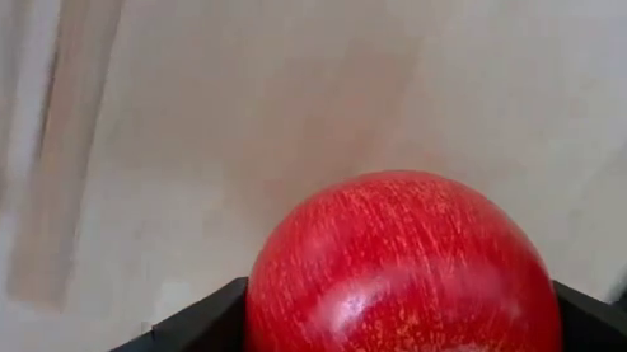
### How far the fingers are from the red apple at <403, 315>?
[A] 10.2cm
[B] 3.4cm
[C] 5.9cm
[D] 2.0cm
[B]

